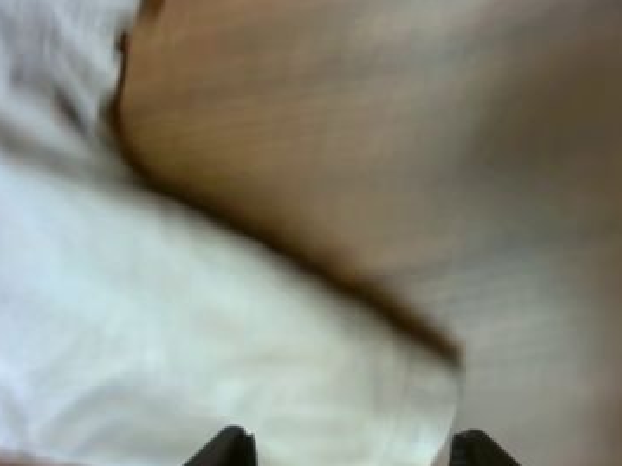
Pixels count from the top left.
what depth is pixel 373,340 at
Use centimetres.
28.0 centimetres.

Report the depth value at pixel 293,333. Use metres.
I'd say 0.294 metres.

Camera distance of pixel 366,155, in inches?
I'd estimate 9.6 inches.

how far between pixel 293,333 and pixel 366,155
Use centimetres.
I get 10.5 centimetres.

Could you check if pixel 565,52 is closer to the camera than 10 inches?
yes

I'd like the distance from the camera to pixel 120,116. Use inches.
It's roughly 10.9 inches from the lens.

